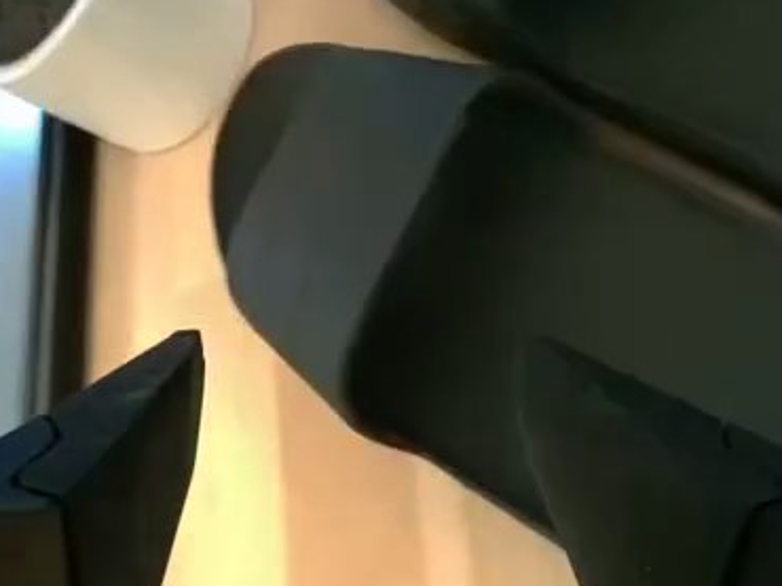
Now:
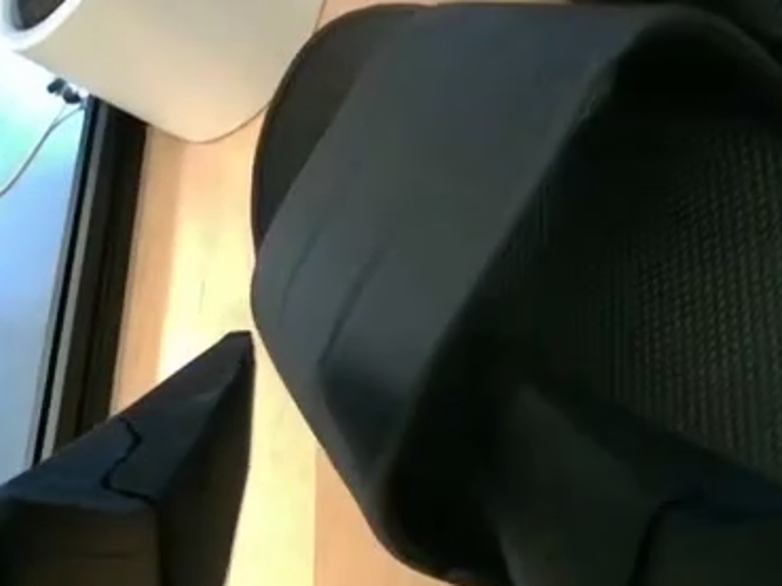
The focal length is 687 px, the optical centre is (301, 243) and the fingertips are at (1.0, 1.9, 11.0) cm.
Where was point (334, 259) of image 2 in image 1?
[285, 258]
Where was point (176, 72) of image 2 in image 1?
[131, 96]
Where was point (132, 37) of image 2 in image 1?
[100, 71]
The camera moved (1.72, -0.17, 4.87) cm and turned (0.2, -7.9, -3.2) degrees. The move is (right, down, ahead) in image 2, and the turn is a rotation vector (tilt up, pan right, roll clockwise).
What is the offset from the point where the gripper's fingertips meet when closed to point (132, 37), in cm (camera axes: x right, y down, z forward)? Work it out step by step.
Match in image 1: (100, 71)
Lens distortion: small
With the camera's turn undone = (100, 71) rotated by (-0.2, 7.9, 3.2) degrees = (209, 70)
Parallax in x = 209 - 132 = 77 px
Pixels from centre = 209 - 301 = -92 px
Depth = (focal length * move right - pixels from centre * move ahead) / parallax = (687 * 1.72 - (-92) * 4.87) / 77 = (1181.64 - (-448.04)) / 77 = 1629.68 / 77 = 21.2 cm
Right of the camera = (x - centre x) * depth / focal length = (132 - 301) * 21.2 / 687 = -5.2 cm
Down from the camera = (y - centre y) * depth / focal length = (37 - 243) * 21.2 / 687 = -6.4 cm
From the fingertips = (right, down, depth) - fingertips = (-5.2, -6.4, 21.2) - (1.0, 1.9, 11.0) = (-6.2, -8.3, 10.2) cm
Between the fingers? no
